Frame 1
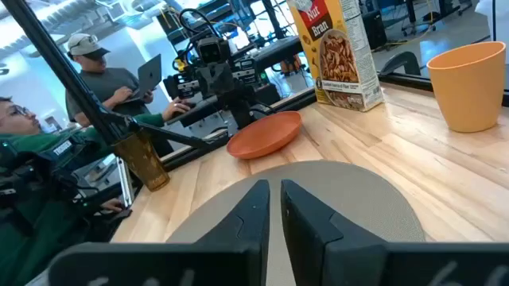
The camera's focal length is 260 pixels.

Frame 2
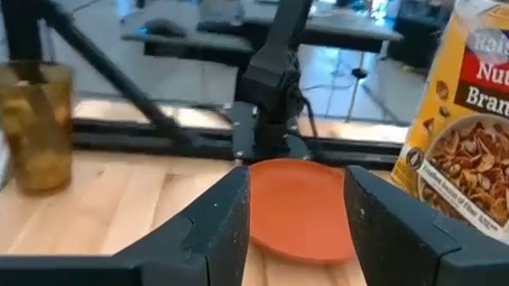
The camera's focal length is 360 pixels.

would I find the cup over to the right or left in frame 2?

left

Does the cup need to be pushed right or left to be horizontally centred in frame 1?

left

